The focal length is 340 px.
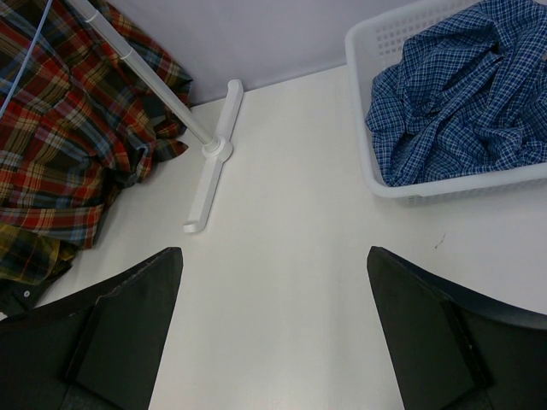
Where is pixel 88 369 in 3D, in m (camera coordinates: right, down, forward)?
(-0.044, 0.038, 0.077)

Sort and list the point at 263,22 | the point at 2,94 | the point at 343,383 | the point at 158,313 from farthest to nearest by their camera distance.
the point at 263,22, the point at 2,94, the point at 343,383, the point at 158,313

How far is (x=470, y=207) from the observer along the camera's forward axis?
45.4 cm

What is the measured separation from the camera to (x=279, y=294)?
496 mm

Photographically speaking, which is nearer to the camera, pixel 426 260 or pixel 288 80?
pixel 426 260

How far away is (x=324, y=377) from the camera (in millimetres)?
421

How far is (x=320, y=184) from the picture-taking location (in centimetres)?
56.2

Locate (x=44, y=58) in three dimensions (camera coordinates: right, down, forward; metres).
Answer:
(-0.380, -0.245, 0.539)

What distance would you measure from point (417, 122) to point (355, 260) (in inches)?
8.10

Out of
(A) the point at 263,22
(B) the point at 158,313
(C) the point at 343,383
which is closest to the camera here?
(B) the point at 158,313

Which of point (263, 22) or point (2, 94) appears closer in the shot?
point (2, 94)

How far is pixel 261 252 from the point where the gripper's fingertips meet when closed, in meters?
0.396

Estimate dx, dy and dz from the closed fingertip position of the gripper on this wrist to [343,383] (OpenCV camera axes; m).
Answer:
(0.084, 0.197, 0.262)

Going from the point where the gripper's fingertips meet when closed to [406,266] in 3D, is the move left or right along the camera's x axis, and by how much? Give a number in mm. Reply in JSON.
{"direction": "right", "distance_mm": 46}

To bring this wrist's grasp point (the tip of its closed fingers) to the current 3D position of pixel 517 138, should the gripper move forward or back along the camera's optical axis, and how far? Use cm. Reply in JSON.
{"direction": "forward", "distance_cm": 18.7}

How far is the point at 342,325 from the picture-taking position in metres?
0.443

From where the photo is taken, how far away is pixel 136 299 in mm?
103

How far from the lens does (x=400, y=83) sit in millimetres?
484

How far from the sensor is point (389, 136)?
17.48 inches

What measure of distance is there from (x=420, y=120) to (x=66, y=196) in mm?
592

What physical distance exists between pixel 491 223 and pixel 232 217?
395 mm

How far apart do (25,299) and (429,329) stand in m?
0.804

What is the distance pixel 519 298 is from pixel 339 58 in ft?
1.773

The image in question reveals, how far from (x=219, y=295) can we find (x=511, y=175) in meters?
0.423

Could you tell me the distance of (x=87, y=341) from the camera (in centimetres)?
7.7

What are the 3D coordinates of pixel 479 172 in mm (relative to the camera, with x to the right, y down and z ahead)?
(230, -41, 375)

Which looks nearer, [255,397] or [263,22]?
[255,397]
